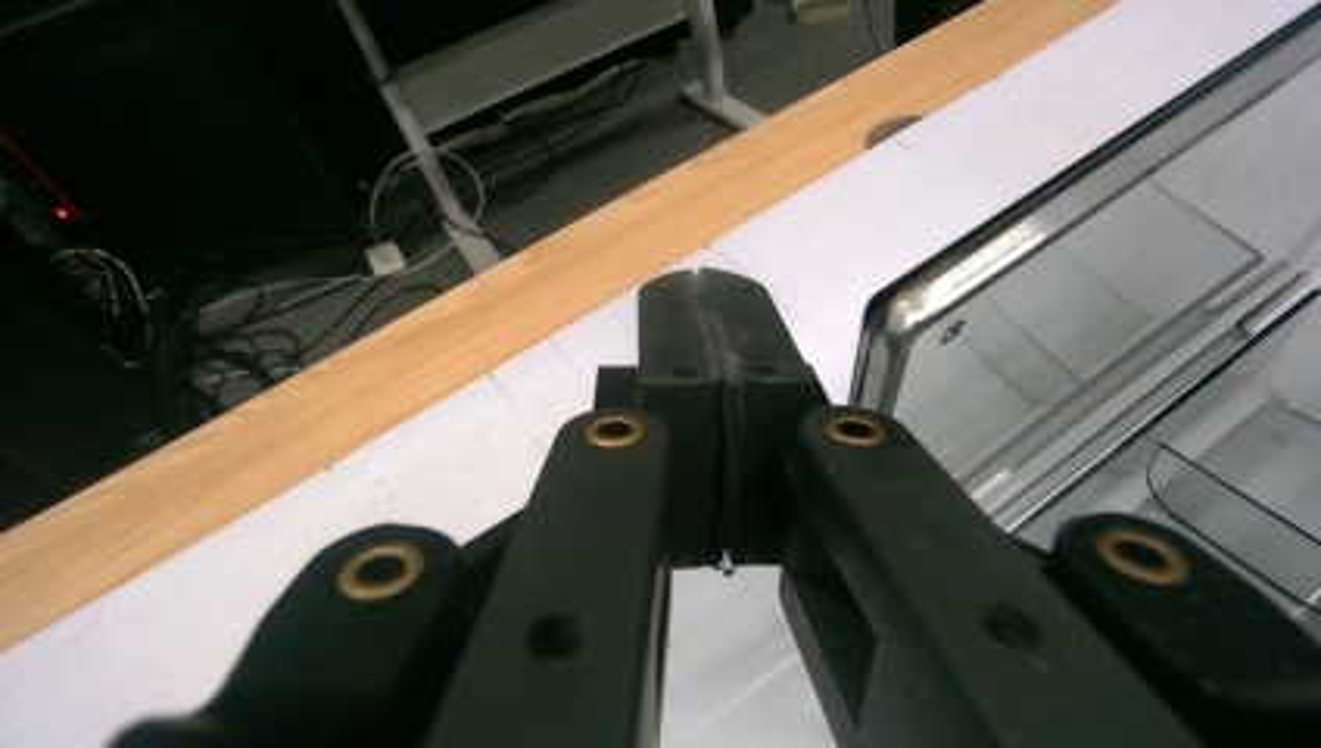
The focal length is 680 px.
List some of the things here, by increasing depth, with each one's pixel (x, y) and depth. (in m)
- black cable: [210, 406], 1.389 m
- white metal stand: [459, 225], 1.541 m
- white metal stand: [711, 95], 1.678 m
- black cable: [621, 88], 1.931 m

